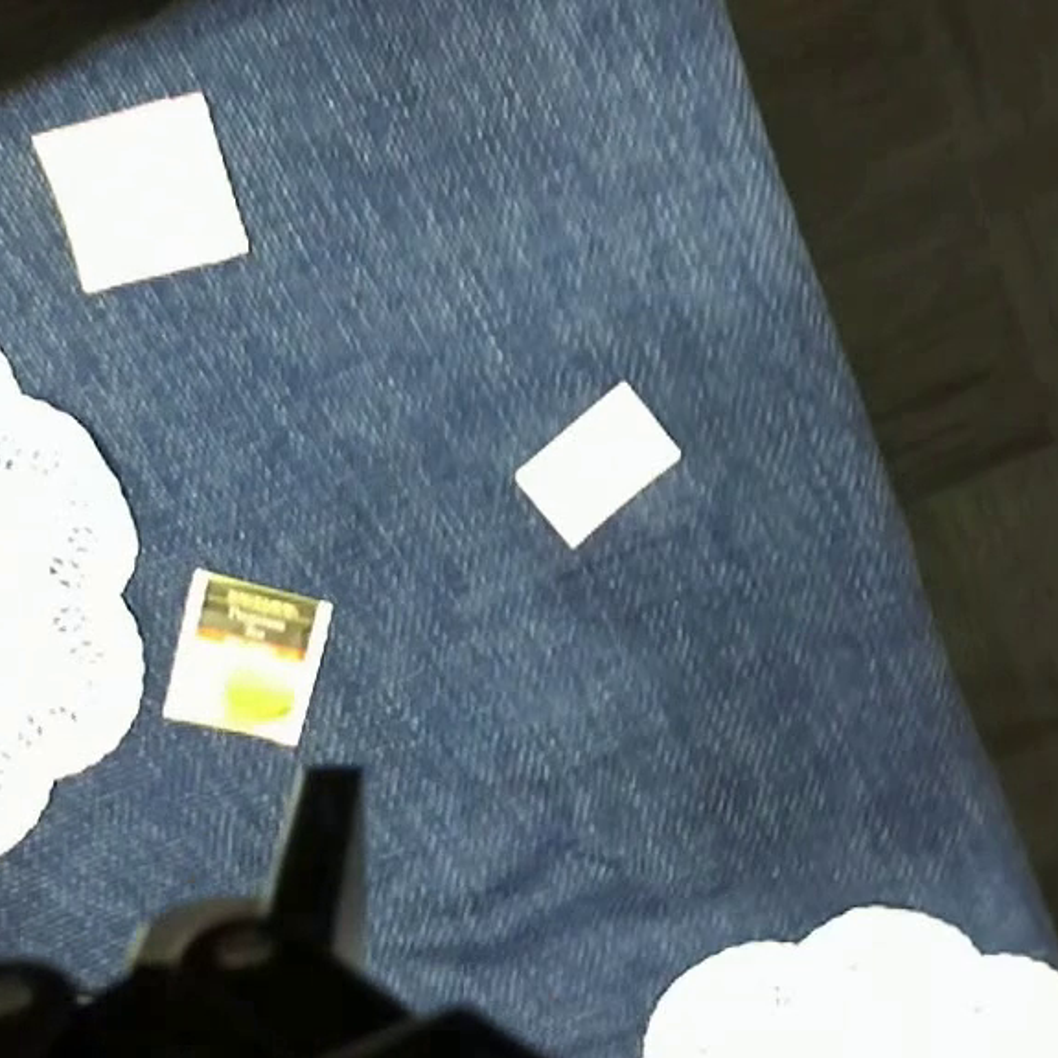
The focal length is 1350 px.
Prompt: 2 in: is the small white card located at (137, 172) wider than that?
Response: yes

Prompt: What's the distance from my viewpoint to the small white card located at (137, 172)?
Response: 19.5 in

